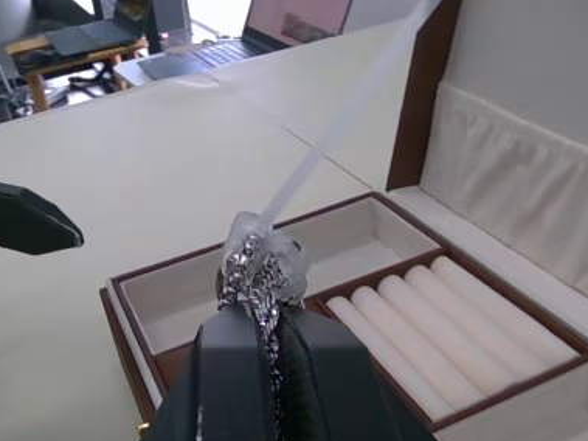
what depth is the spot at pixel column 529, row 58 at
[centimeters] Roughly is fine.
It's 28cm away.
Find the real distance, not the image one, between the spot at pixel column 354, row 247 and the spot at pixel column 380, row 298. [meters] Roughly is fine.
Looks like 0.08m.
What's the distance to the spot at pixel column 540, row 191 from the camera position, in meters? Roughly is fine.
The camera is 0.29m from the spot at pixel column 540, row 191.
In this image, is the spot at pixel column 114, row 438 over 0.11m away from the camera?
Yes.
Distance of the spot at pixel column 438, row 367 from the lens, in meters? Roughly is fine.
Estimated at 0.24m.
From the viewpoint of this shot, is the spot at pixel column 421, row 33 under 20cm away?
No.
